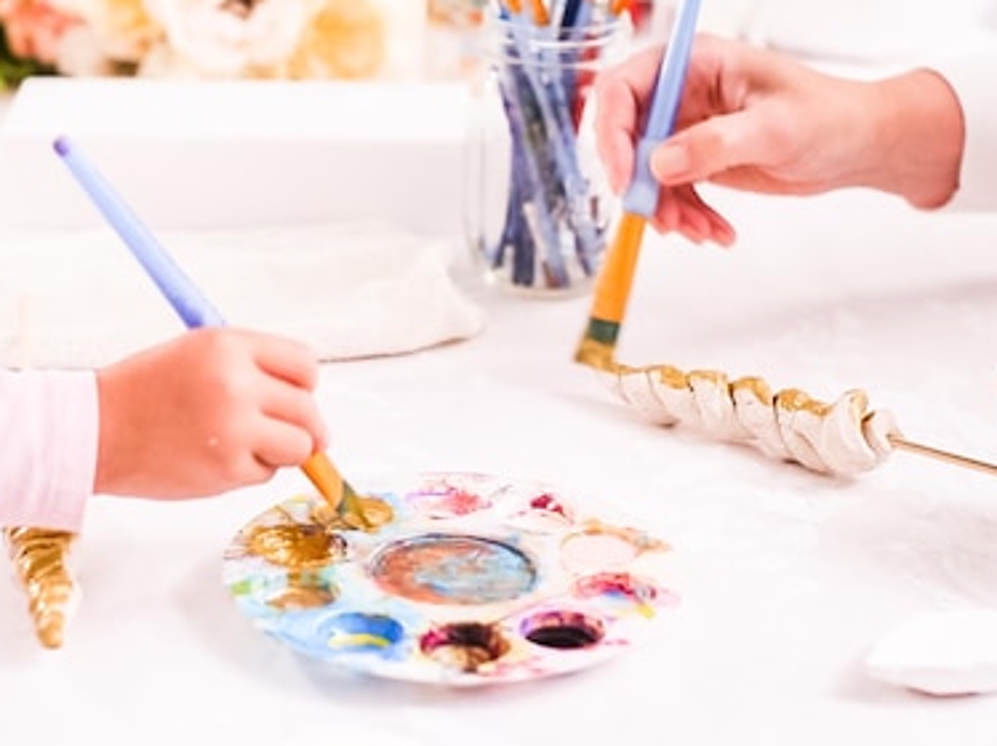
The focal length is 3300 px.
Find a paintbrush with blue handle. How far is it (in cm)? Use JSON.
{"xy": [646, 182], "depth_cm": 143.5}
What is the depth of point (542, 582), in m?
1.174
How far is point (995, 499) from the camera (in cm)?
126.8
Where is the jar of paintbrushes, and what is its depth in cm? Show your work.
Location: (539, 153)
Edge pixels: (529, 294), (550, 22)
Size in the image = √((550 - 529)² + (294 - 22)²) = 273 px
True size ≈ 12.6 cm
Distance = focal length × true size / size in the image = 3300 × 12.6 / 273 = 152.3 cm
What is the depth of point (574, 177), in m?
1.519
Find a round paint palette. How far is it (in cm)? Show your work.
Location: (449, 579)
Edge pixels: (225, 574), (673, 595)
Size in the image = √((673 - 225)² + (595 - 574)²) = 448 px
True size ≈ 15.9 cm
Distance = focal length × true size / size in the image = 3300 × 15.9 / 448 = 117.1 cm
